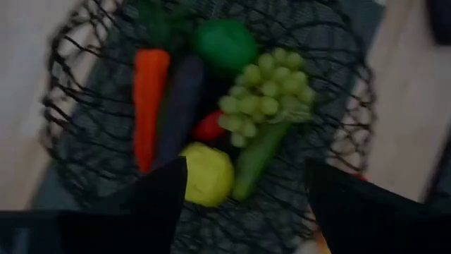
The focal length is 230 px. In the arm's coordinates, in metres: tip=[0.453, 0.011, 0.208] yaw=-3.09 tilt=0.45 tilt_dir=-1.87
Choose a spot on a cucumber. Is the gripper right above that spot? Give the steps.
Cucumber: pixel (256, 156)
Going straight down, the gripper lands at: (216, 156)
Gap right in the picture ≈ 0.051 m
Gap up in the picture ≈ -0.002 m
Picture right, in the arm's axes = (cos(yaw), sin(yaw)) = (cos(-3.09), sin(-3.09)) = (-0.999, -0.052)
Picture up, in the arm's axes = (-sin(yaw), cos(yaw)) = (0.052, -0.999)
Move = gap right × picture right + gap up × picture up = 0.051 × (-0.999, -0.052) + (-0.002) × (0.052, -0.999) = (-0.051, -0.001) m
Target = tip + move = (0.453, 0.011) + (-0.051, -0.001) = (0.402, 0.010) m
Distance to move = √((-0.051)² + (-0.001)²) = 0.051 m
Lined up (within 0.02 m)? 0.051 ≥ 0.02, so no
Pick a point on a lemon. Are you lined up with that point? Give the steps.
Lemon: pixel (208, 173)
Going straight down, the gripper lands at: (216, 156)
Gap right in the picture ≈ -0.009 m
Gap up in the picture ≈ -0.017 m
Picture right, in the arm's axes = (cos(yaw), sin(yaw)) = (cos(-3.09), sin(-3.09)) = (-0.999, -0.052)
Picture up, in the arm's axes = (-sin(yaw), cos(yaw)) = (0.052, -0.999)
Move = gap right × picture right + gap up × picture up = -0.009 × (-0.999, -0.052) + (-0.017) × (0.052, -0.999) = (0.008, 0.017) m
Target = tip + move = (0.453, 0.011) + (0.008, 0.017) = (0.461, 0.028) m
Distance to move = √(0.008² + 0.017²) = 0.019 m
Lined up (within 0.02 m)? 0.019 < 0.02, so yes
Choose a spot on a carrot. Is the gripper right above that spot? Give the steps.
Carrot: pixel (149, 99)
Going straight down, the gripper lands at: (216, 156)
Gap right in the picture ≈ -0.072 m
Gap up in the picture ≈ 0.064 m
Picture right, in the arm's axes = (cos(yaw), sin(yaw)) = (cos(-3.09), sin(-3.09)) = (-0.999, -0.052)
Picture up, in the arm's axes = (-sin(yaw), cos(yaw)) = (0.052, -0.999)
Move = gap right × picture right + gap up × picture up = -0.072 × (-0.999, -0.052) + 0.064 × (0.052, -0.999) = (0.075, -0.060) m
Target = tip + move = (0.453, 0.011) + (0.075, -0.060) = (0.528, -0.049) m
Distance to move = √(0.075² + (-0.060)²) = 0.096 m
Lined up (within 0.02 m)? 0.096 ≥ 0.02, so no
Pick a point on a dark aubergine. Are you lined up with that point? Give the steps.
Dark aubergine: pixel (180, 106)
Going straight down, the gripper lands at: (216, 156)
Gap right in the picture ≈ -0.038 m
Gap up in the picture ≈ 0.054 m
Picture right, in the arm's axes = (cos(yaw), sin(yaw)) = (cos(-3.09), sin(-3.09)) = (-0.999, -0.052)
Picture up, in the arm's axes = (-sin(yaw), cos(yaw)) = (0.052, -0.999)
Move = gap right × picture right + gap up × picture up = -0.038 × (-0.999, -0.052) + 0.054 × (0.052, -0.999) = (0.041, -0.052) m
Target = tip + move = (0.453, 0.011) + (0.041, -0.052) = (0.494, -0.041) m
Distance to move = √(0.041² + (-0.052)²) = 0.066 m
Lined up (within 0.02 m)? 0.066 ≥ 0.02, so no
